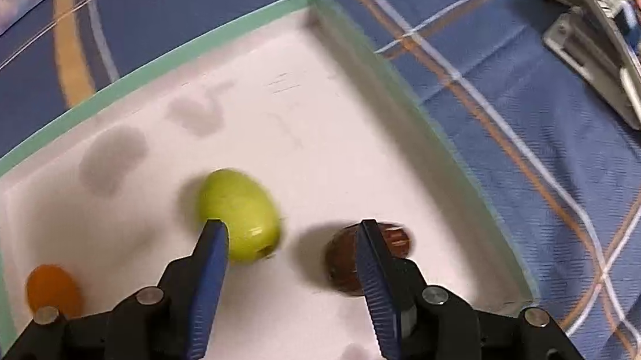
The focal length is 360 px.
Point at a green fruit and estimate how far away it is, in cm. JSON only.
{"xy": [230, 196], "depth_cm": 15.8}
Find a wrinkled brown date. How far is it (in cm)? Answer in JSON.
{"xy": [340, 251], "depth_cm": 14.9}
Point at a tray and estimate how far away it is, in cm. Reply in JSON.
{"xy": [285, 94], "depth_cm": 21.9}
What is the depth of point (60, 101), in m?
0.239
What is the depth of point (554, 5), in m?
0.230
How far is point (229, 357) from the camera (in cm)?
15.7
